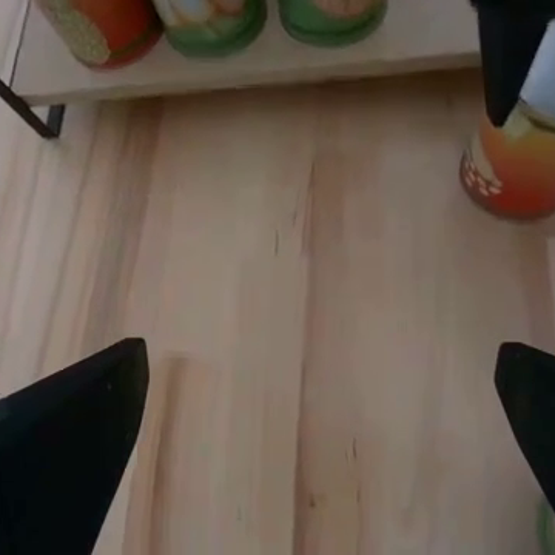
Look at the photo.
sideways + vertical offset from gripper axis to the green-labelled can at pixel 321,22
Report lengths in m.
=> Right 0.008 metres, then up 0.099 metres
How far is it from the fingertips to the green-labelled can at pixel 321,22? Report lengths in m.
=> About 0.248 metres
